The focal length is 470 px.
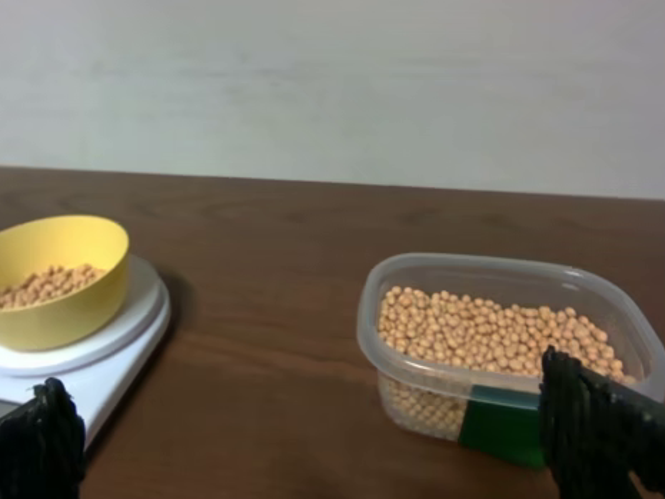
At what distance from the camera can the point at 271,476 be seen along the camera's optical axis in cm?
26.5

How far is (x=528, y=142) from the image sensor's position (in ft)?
1.87

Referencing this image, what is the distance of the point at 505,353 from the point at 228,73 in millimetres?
464

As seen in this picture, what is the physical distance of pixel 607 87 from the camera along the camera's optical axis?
0.53 metres

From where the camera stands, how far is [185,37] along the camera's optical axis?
557mm

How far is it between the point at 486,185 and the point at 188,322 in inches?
16.21

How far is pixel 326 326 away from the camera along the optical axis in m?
0.38

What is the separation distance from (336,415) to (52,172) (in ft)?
1.97

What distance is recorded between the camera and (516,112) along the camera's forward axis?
21.82 inches

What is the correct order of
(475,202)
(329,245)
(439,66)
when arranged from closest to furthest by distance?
(329,245)
(439,66)
(475,202)

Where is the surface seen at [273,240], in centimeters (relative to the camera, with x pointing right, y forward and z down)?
(-6.4, 49.7, -0.9)

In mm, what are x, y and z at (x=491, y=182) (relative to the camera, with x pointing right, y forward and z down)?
(198, 601, -85)

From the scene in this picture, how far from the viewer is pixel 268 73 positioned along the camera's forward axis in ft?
1.86

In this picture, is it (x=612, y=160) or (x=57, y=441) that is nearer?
(x=57, y=441)

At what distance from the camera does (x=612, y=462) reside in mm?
72

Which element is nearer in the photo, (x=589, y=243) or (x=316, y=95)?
(x=589, y=243)

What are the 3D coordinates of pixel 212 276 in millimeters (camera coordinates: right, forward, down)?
(-115, 436, 26)

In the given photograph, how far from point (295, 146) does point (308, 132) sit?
0.03 m

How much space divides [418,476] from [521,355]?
9.5 centimetres

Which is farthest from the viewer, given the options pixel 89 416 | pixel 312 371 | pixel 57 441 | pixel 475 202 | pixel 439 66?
pixel 475 202

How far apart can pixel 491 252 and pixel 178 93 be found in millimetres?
432

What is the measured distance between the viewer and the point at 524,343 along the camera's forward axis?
300 millimetres

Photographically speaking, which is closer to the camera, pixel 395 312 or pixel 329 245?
pixel 395 312
